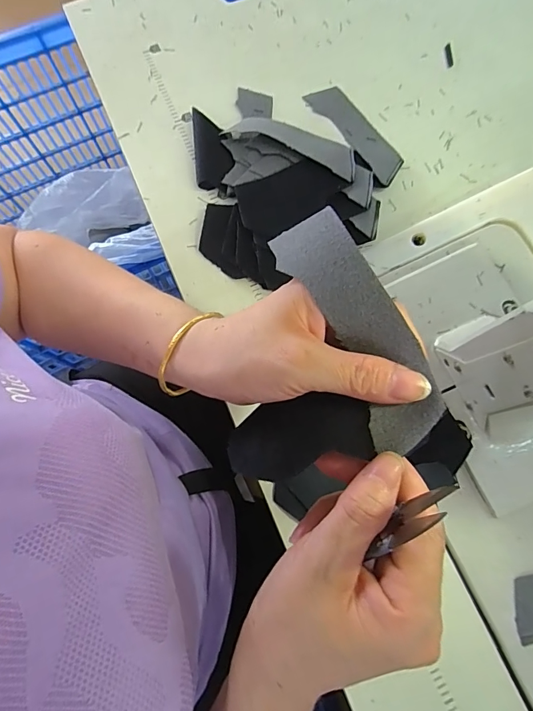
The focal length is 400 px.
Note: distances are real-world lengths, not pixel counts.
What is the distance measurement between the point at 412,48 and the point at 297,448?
0.465 m

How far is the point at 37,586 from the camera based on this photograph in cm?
15.0

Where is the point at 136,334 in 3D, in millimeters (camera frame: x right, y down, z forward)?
(-79, -13, 241)

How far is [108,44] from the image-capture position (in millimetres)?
438

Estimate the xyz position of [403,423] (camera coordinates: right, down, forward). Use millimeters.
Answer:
(64, 31, 186)

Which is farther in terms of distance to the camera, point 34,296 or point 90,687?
point 34,296

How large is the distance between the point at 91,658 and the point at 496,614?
284 millimetres

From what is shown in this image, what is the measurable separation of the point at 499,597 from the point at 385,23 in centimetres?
56.4

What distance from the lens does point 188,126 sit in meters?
0.410

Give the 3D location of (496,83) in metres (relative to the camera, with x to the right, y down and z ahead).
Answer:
(0.240, -0.284, 0.417)

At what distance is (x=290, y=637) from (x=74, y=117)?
37.05 inches

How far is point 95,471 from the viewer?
182 mm

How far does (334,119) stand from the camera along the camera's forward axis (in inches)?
16.05

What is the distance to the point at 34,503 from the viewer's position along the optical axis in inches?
6.31

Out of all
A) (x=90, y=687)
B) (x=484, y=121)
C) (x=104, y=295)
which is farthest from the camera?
(x=484, y=121)

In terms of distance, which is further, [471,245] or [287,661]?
[471,245]

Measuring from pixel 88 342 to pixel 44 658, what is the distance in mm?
191

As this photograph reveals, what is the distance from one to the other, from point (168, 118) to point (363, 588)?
44.2cm

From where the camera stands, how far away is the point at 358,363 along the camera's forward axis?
0.183m

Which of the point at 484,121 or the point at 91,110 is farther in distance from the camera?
the point at 91,110

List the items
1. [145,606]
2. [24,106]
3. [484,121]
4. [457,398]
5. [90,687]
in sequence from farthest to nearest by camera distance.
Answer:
1. [24,106]
2. [484,121]
3. [457,398]
4. [145,606]
5. [90,687]

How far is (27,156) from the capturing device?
817mm

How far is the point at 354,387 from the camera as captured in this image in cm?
18.2
